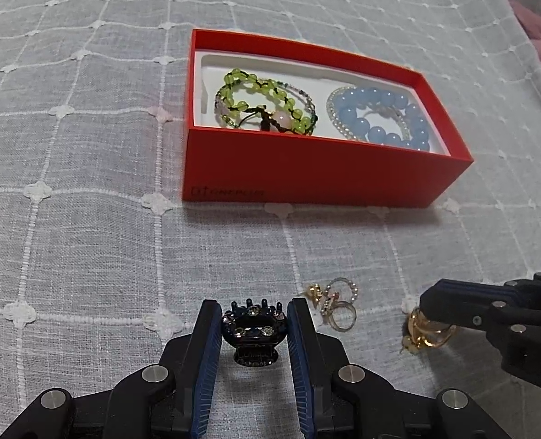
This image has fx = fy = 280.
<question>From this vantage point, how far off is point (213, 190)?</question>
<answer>18.0 cm</answer>
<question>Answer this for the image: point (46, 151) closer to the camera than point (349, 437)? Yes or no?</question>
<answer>no</answer>
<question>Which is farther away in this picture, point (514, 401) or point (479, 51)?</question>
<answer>point (479, 51)</answer>
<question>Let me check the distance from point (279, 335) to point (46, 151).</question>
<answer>17.4 cm</answer>
